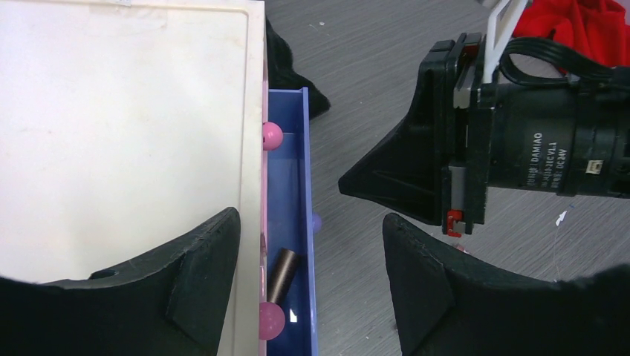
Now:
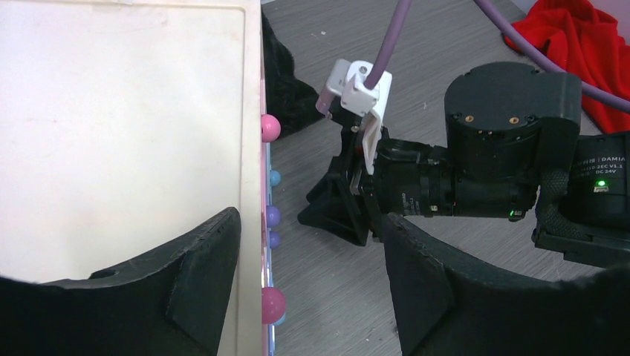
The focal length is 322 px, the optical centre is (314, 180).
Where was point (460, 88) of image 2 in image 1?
moved
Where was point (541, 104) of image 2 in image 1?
moved
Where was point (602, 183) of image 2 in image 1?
moved
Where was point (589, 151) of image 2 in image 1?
moved
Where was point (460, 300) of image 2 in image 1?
on the gripper
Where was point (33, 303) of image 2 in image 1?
on the gripper
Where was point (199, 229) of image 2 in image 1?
on the gripper
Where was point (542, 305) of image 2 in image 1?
on the gripper
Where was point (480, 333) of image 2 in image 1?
on the gripper
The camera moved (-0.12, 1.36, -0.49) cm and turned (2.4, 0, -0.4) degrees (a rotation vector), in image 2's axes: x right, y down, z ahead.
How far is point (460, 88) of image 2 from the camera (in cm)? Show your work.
In image 1: it moved, so can't triangulate
Depth by eye ≈ 19.1 cm
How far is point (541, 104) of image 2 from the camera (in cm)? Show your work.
In image 1: it moved, so can't triangulate
Depth by eye ≈ 16.8 cm
